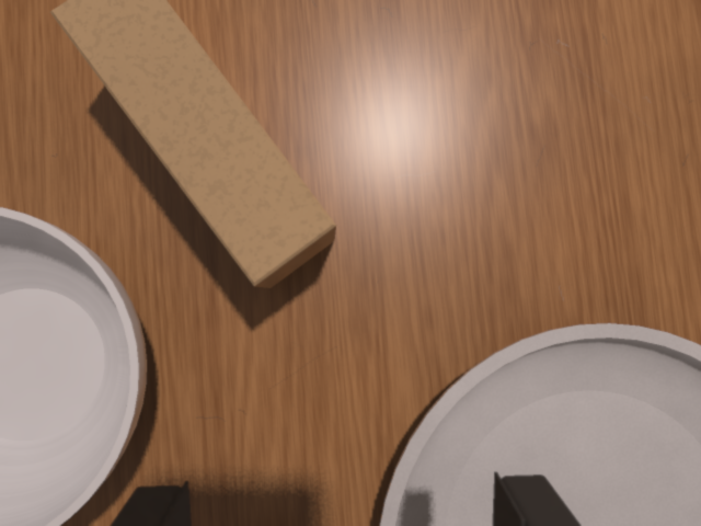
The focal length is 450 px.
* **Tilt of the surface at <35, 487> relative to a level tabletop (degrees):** 47 degrees
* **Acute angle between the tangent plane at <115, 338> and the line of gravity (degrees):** 53 degrees
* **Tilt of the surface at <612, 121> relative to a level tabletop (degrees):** 0 degrees
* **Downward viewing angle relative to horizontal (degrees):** 85 degrees
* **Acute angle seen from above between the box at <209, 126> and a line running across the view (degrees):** 53 degrees
